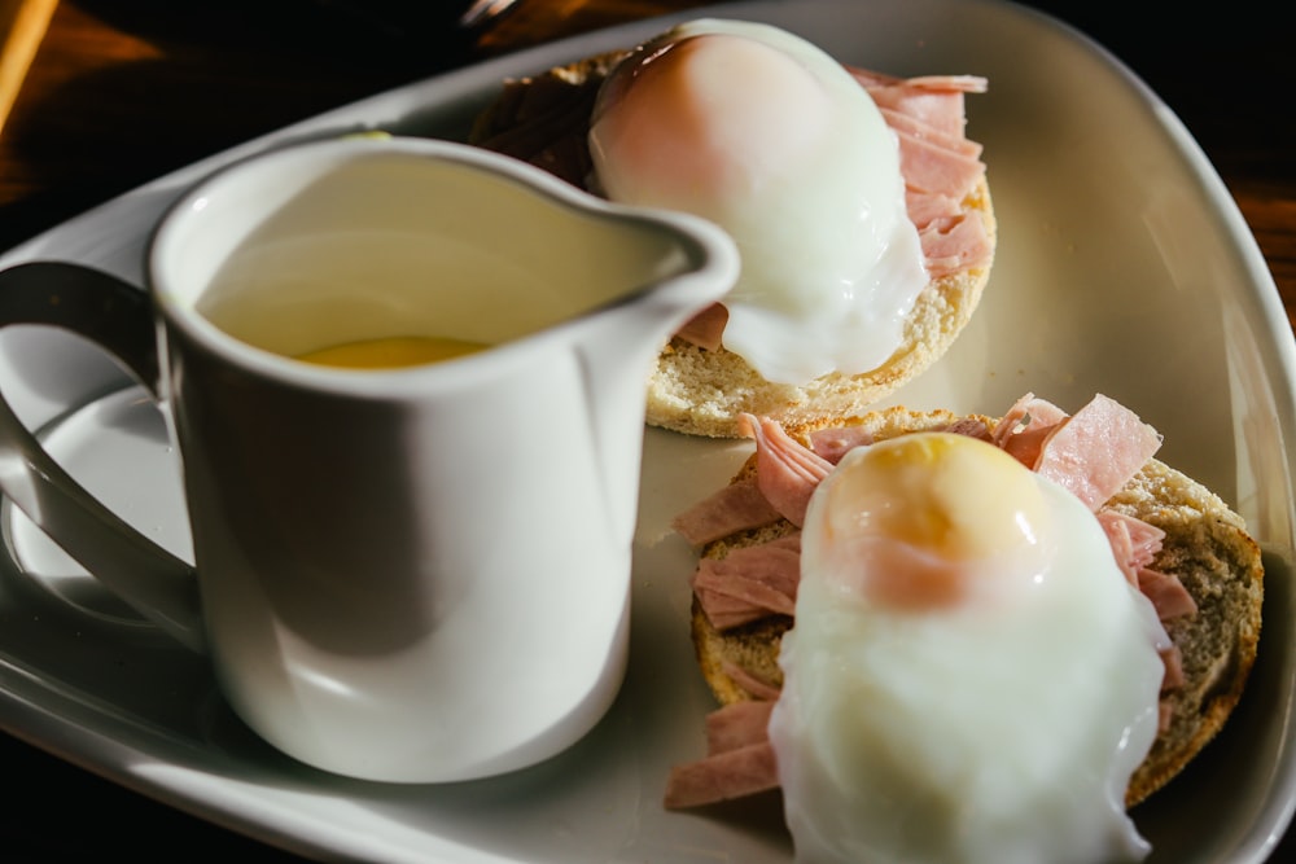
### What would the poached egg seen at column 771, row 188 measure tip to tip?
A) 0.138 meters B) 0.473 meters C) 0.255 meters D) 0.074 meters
D)

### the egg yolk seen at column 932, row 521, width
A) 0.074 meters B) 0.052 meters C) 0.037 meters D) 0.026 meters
C)

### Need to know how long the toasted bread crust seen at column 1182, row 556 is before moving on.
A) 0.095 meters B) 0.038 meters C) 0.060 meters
A)

